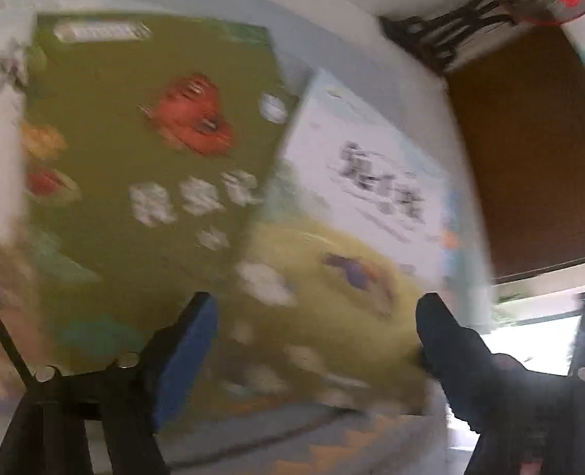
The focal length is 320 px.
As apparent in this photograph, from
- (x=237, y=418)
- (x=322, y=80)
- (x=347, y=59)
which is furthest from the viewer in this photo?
(x=347, y=59)

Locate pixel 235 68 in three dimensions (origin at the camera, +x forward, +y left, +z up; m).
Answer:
(0.189, 0.040, 0.112)

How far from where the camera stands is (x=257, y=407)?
0.512 ft

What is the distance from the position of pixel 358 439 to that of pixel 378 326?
87mm

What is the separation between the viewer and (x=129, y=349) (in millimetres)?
125

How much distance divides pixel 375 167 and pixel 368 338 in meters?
0.135

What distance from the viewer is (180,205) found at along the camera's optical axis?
15.2 cm

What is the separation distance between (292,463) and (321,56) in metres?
0.314

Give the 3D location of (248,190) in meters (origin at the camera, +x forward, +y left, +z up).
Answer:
(0.179, 0.025, 0.027)

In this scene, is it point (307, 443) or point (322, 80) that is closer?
point (307, 443)

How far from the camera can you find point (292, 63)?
0.225 metres

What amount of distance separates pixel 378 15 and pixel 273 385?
0.431 meters

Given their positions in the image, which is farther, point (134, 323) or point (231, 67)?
point (231, 67)

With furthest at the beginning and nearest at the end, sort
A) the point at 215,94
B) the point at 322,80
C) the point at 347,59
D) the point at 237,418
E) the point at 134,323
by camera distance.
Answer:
the point at 347,59
the point at 322,80
the point at 215,94
the point at 237,418
the point at 134,323

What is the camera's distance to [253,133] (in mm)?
188

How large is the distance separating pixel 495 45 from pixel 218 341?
557mm

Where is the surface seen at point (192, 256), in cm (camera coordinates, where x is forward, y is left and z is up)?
(15.1, 4.9, -1.0)

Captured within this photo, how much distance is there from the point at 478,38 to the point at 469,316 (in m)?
0.397

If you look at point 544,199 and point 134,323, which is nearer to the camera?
point 134,323

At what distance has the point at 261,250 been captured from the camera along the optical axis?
0.579 feet

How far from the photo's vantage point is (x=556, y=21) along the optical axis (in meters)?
0.258

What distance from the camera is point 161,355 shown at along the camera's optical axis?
7.9 centimetres

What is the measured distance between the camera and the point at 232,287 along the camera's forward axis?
0.162 metres
